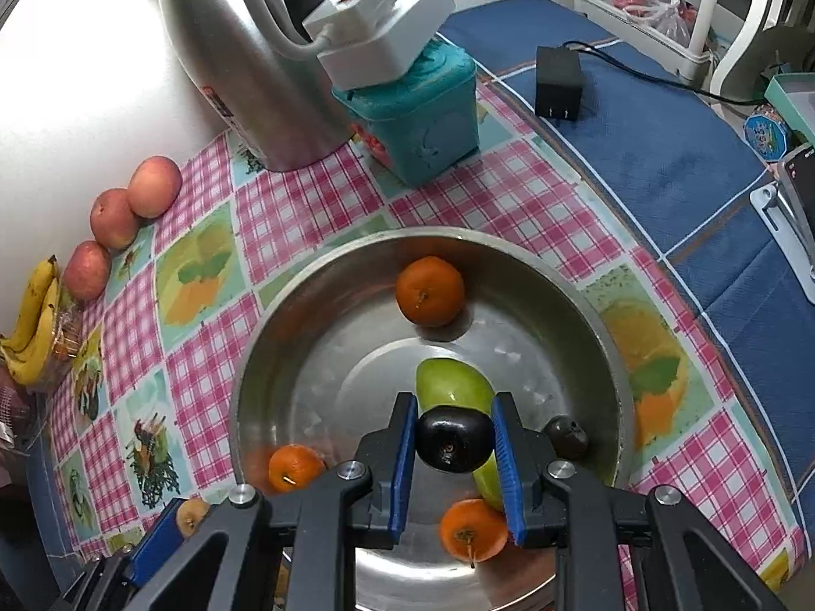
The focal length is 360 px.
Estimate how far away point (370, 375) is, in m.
0.218
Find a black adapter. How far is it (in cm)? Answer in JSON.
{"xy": [560, 81], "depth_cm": 22.6}
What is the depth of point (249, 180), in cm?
29.5
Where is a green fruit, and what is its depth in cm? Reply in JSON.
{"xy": [444, 380], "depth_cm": 17.7}
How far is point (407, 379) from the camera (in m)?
0.215
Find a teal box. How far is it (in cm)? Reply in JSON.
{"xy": [417, 123], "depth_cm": 19.5}
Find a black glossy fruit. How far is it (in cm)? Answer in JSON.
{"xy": [453, 438], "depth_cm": 10.2}
